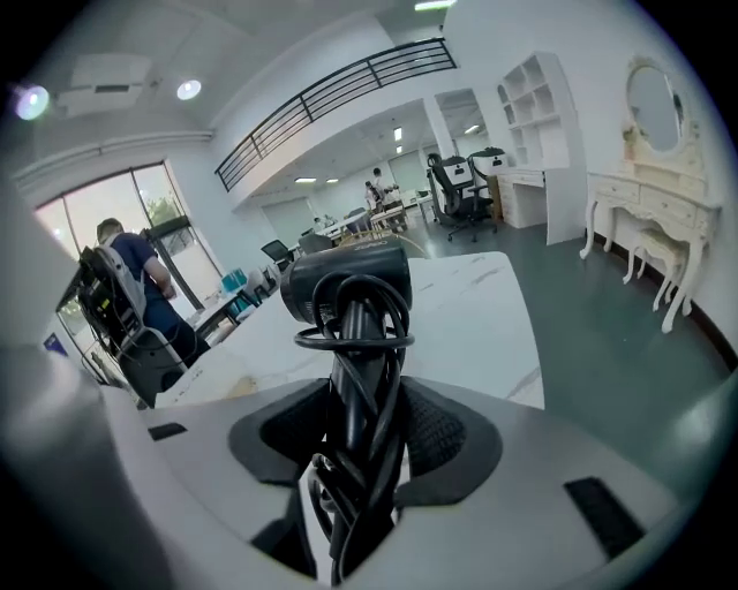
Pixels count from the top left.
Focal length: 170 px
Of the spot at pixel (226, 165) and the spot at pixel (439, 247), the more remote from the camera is the spot at pixel (226, 165).
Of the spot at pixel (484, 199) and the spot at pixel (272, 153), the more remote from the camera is the spot at pixel (272, 153).
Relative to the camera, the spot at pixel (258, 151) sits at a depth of 320 cm.
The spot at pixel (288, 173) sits 376 cm from the camera.
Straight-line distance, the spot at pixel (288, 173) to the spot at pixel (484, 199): 441 cm.
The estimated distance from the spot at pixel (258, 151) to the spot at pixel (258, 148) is 9 cm.
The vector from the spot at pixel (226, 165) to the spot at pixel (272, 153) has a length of 177 cm.
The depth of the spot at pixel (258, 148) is 315 cm.
